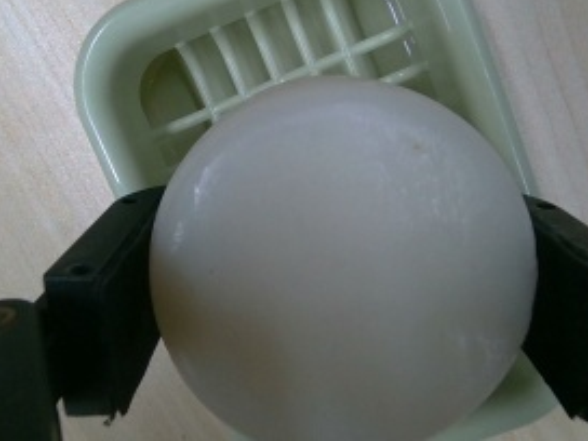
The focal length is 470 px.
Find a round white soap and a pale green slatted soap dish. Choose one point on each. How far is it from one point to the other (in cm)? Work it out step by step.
Round white soap: at (344, 271), depth ≈ 7.1 cm
Pale green slatted soap dish: at (336, 1), depth ≈ 10.3 cm
Offset in the image plane ≈ 5.3 cm
Depth offset = 10.3 - 7.1 = 3.2 cm
Distance = sqrt(offset in the image plane^2 + depth offset^2) = sqrt(5.3^2 + 3.2^2) = 6.2 cm
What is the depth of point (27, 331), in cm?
6.2
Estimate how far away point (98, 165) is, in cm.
13.3
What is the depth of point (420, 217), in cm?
7.1
